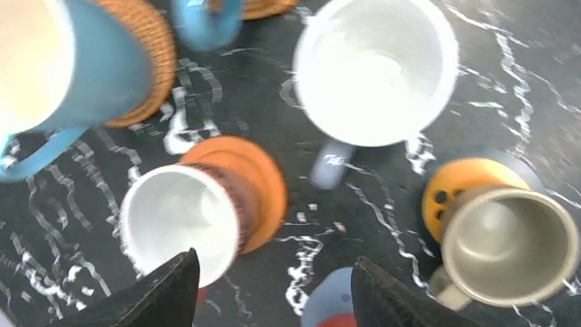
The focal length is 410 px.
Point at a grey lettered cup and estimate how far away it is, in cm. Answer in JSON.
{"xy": [510, 243], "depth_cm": 26.8}
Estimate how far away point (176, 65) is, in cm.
29.8
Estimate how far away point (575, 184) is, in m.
0.253
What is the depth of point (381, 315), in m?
0.098
